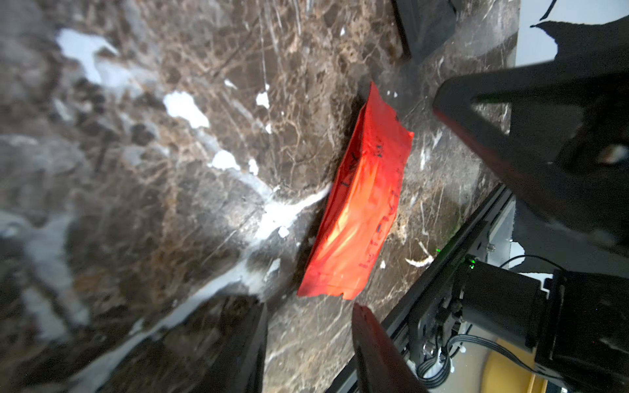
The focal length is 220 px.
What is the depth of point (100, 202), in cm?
6.1
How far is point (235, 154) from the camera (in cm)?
8.2
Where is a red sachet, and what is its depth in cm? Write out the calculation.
Location: (361, 210)
Edge pixels: (333, 295), (394, 110)
Size in pixels = sqrt((394 - 333)**2 + (295 - 110)**2) = 195 px
Physical size ~ 9.9 cm
Depth = focal length * physical size / size in pixels = 220 * 9.9 / 195 = 11.2 cm
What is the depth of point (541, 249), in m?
0.43
